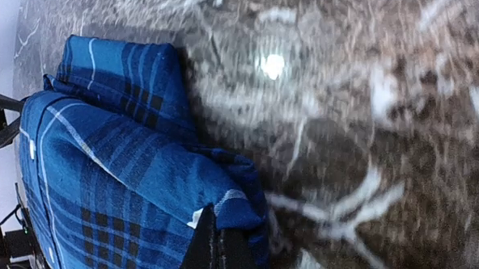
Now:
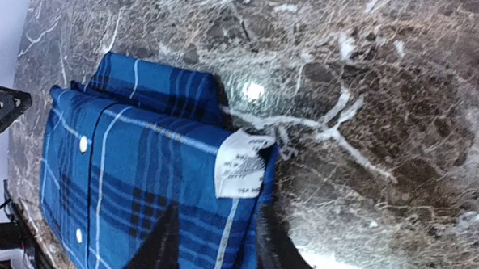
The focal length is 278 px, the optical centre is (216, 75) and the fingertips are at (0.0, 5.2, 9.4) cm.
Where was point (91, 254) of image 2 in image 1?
out of view
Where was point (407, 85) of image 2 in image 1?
out of view
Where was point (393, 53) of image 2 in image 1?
[466, 111]
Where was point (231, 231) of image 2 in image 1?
out of view
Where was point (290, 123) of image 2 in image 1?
[281, 207]
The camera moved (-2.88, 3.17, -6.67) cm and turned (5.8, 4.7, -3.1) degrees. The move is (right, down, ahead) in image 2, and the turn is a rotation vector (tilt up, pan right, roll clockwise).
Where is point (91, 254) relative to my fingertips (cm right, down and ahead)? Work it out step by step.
Match in image 1: out of view, so can't triangulate
Depth by eye: about 18.8 cm
Right of the camera: about -10.9 cm
Down from the camera: about 15.5 cm
From the fingertips = (right, down, depth) - fingertips = (-10.9, 15.5, 18.8) - (0.0, 5.2, 9.4) = (-10.9, 10.3, 9.4) cm
Is that point where the fingertips would close? no
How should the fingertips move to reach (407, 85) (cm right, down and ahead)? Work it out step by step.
Match in image 1: out of view, so can't triangulate
Depth by eye: about 12.0 cm
Right of the camera: about 9.8 cm
Down from the camera: about 0.5 cm
From the fingertips = (right, down, depth) - fingertips = (9.8, 0.5, 12.0) - (0.0, 5.2, 9.4) = (9.8, -4.7, 2.6) cm
Is that point where the fingertips would close? no
